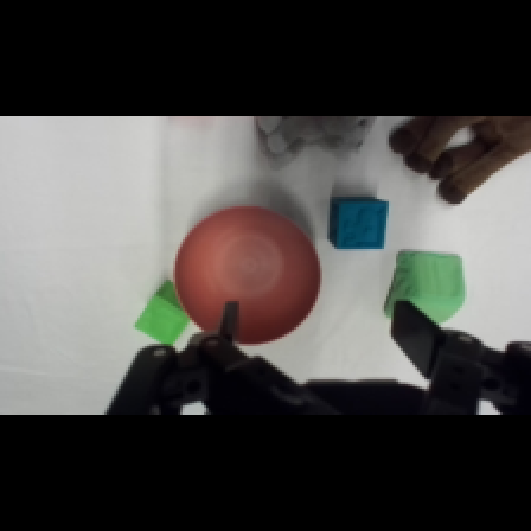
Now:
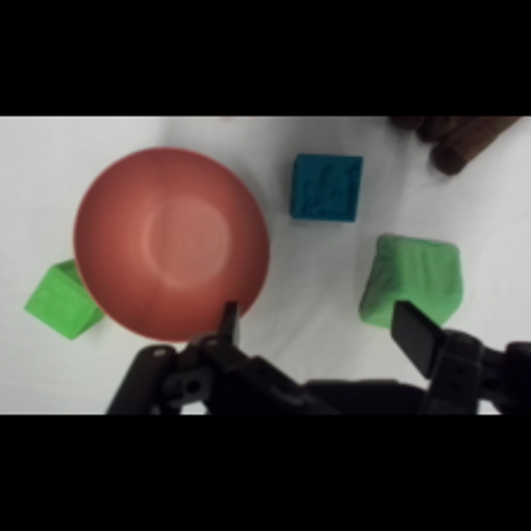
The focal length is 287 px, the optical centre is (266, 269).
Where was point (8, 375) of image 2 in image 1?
[109, 374]
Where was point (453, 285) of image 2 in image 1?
[458, 289]
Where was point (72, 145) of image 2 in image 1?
[155, 197]
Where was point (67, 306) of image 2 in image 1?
[166, 323]
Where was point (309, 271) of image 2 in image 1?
[344, 281]
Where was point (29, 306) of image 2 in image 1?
[138, 324]
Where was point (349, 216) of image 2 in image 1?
[379, 245]
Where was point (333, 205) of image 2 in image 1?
[366, 237]
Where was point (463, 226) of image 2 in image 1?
[465, 240]
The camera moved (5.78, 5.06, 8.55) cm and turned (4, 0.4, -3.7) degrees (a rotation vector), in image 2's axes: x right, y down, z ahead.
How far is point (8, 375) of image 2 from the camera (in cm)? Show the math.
Same point in image 1: (109, 374)
Lens distortion: small
Without the rotation = (109, 374) rotated by (-4, -0.4, 3.7) degrees = (95, 387)
Disparity in x = 95 - 8 = 87 px
Pixels from centre = 95 - 266 = -171 px
Depth = (focal length × move right - pixels from centre × move ahead) / disparity = (287 × 5.78 - (-171) × 8.55) / 87 = (1658.86 - (-1462.05)) / 87 = 3120.91 / 87 = 35.9 cm
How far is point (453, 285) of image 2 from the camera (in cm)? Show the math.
Same point in image 1: (458, 289)
Lens distortion: small
Without the rotation = (458, 289) rotated by (-4, -0.4, 3.7) degrees = (454, 321)
Disparity in y = 321 - 285 = 36 px
Pixels from centre = 321 - 269 = 52 px
Depth = (focal length × move down - pixels from centre × move ahead) / disparity = (287 × 5.06 - 52 × 8.55) / 36 = (1452.22 - 444.6) / 36 = 1007.62 / 36 = 28.0 cm
